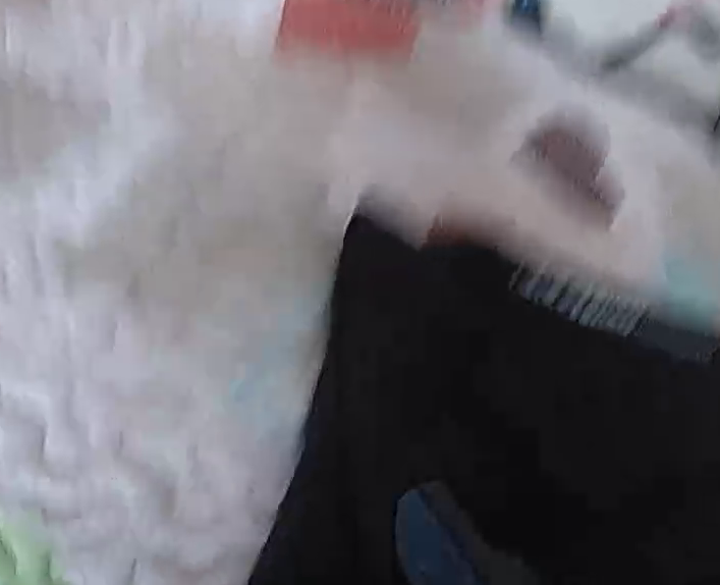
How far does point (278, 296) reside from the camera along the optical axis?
241 millimetres

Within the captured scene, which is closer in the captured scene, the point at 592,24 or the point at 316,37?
the point at 316,37

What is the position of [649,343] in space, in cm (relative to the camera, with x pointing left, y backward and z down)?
(-15.0, -29.5, 2.4)

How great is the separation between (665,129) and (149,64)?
1.269 feet

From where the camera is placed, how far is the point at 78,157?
24.2 cm

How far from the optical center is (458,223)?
30.6 cm

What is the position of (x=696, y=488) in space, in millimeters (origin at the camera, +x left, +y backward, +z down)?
(-161, -249, 84)

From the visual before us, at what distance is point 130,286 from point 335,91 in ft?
0.576

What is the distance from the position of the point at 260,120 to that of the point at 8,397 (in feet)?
0.602

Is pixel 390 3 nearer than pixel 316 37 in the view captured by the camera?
No

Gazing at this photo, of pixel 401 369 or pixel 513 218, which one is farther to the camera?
pixel 513 218

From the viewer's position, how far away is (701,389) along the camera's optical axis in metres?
0.289

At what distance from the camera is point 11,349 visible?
18.4cm

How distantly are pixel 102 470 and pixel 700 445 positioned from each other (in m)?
0.263

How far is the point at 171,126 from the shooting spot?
274mm

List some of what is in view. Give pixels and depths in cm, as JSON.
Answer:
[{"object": "quilt", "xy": [29, 140], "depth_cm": 23.7}, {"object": "pants", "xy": [538, 445], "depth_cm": 23.4}]

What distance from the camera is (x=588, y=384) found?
263 millimetres

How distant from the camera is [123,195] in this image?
0.789ft
